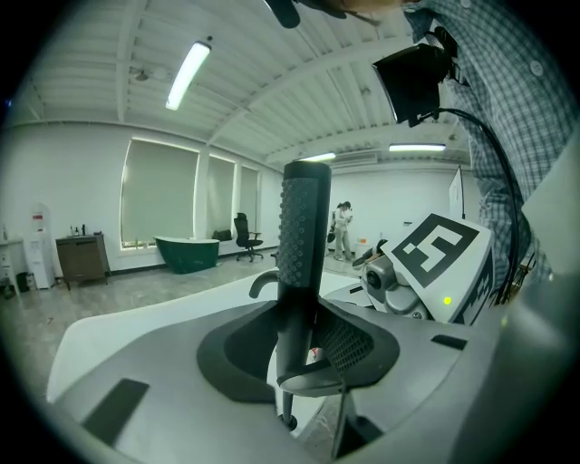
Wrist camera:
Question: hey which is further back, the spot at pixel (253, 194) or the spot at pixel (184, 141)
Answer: the spot at pixel (253, 194)

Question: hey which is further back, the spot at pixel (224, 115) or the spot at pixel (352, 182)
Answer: the spot at pixel (352, 182)

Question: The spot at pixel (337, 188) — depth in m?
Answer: approx. 4.10 m

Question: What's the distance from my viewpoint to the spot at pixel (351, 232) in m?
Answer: approx. 4.00 m

